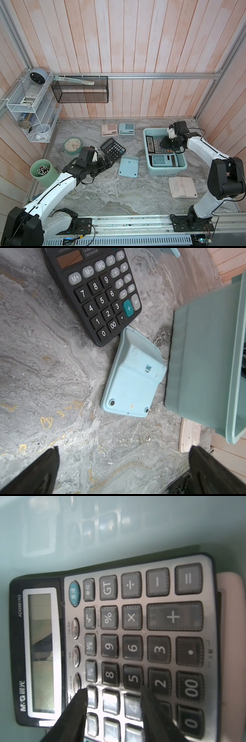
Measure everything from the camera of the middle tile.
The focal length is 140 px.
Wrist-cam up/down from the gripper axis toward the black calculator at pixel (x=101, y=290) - up
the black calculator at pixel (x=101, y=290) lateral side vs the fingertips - left
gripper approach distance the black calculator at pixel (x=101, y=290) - 14.8 cm
